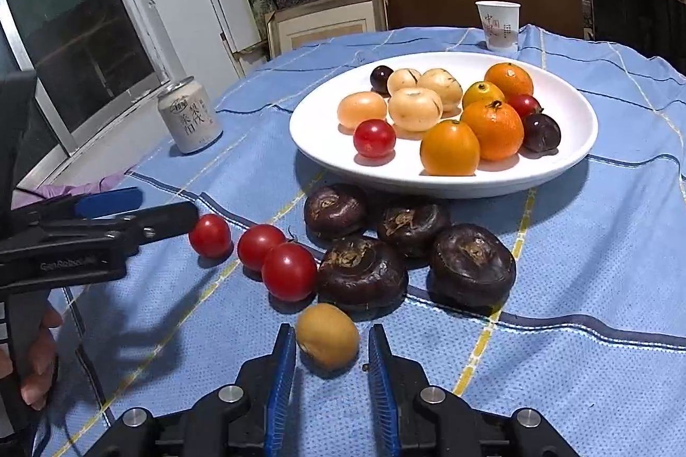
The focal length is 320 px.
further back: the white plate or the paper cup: paper cup
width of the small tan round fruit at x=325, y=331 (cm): 3.0
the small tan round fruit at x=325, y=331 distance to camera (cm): 13.0
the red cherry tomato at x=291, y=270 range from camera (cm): 16.0
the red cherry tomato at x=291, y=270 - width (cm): 2.9
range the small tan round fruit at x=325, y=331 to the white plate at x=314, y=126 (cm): 19.8
